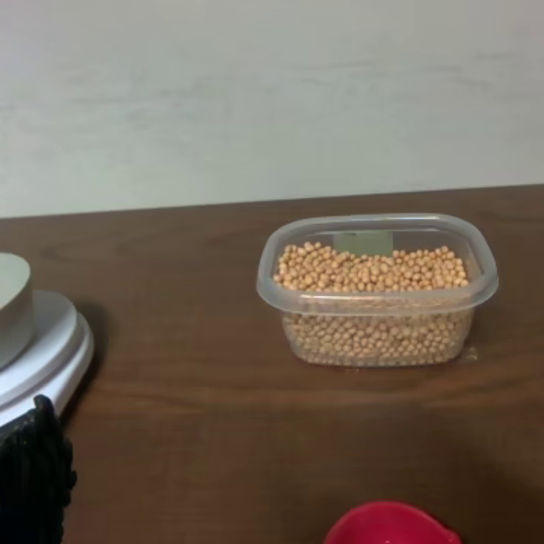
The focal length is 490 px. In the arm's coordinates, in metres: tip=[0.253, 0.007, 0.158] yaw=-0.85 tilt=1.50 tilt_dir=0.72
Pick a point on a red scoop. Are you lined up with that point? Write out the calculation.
Red scoop: pixel (384, 522)
Where the gripper would land if lowered straight down: below the image
Gap right in the image ~ 0.027 m
Gap up in the image ~ 0.070 m
Image right, in the arm's axes = (cos(yaw), sin(yaw)) = (cos(-0.85), sin(-0.85)) = (0.660, -0.751)
Image up, in the arm's axes = (-sin(yaw), cos(yaw)) = (0.751, 0.660)
Move = gap right * image right + gap up * image up = 0.027 * (0.660, -0.751) + 0.070 * (0.751, 0.660) = (0.070, 0.026) m
Goal = tip + move = (0.253, 0.007) + (0.070, 0.026) = (0.323, 0.033) m
Distance to move = sqrt(0.070**2 + 0.026**2) = 0.075 m
Lined up (within 0.02 m)? 0.075 >= 0.02, so no
